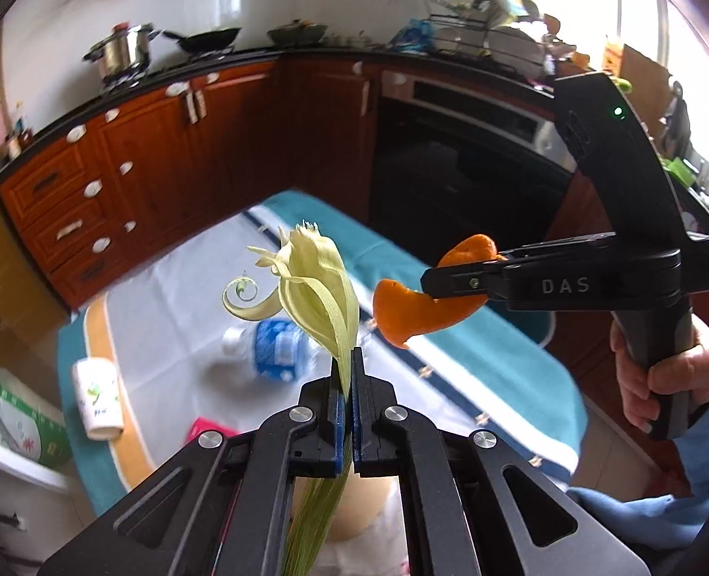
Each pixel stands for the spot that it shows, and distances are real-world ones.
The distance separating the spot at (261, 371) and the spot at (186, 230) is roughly 1043 mm.
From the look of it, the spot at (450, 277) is 157 mm from the camera.
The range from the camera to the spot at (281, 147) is 1155 mm.
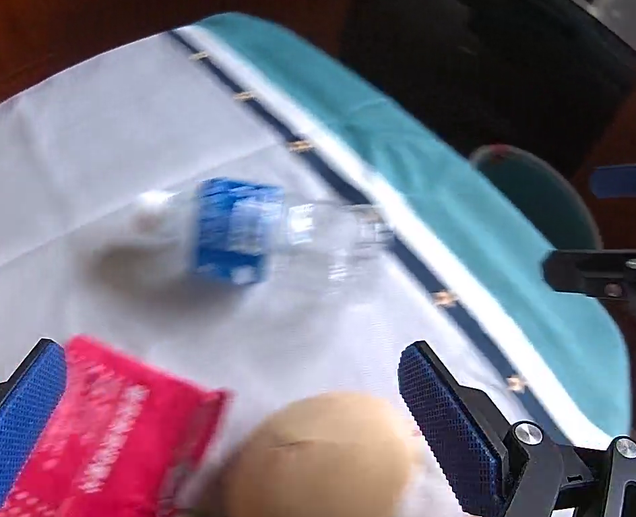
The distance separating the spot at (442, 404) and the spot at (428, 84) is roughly 846 mm.
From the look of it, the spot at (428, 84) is 809 mm from the camera.
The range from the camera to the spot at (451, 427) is 88 mm.
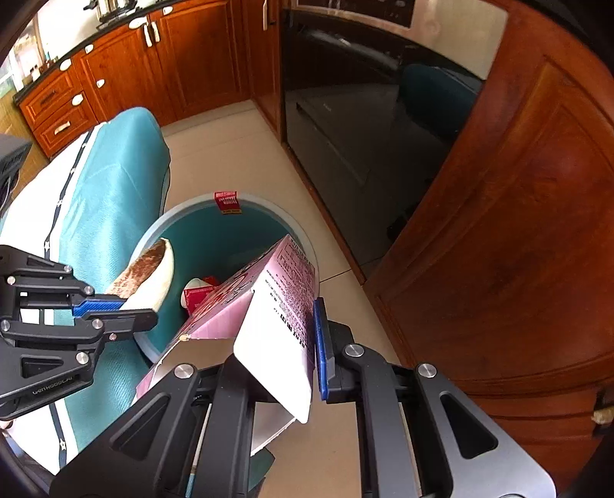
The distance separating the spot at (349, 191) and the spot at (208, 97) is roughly 966 mm.
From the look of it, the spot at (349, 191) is 495 mm from the camera.
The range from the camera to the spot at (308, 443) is 447 mm.
